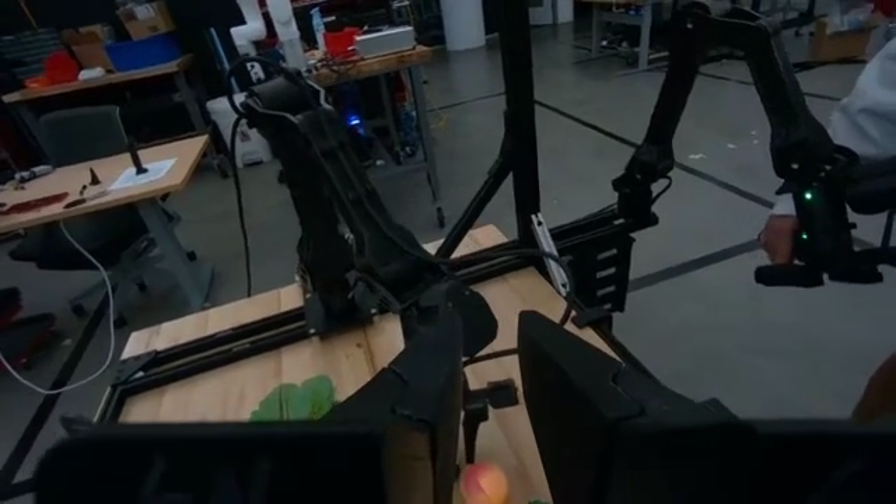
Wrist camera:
Reaching the leafy plant at <303, 401> means the fingers travel 16 cm left, 24 cm down and 29 cm forward.
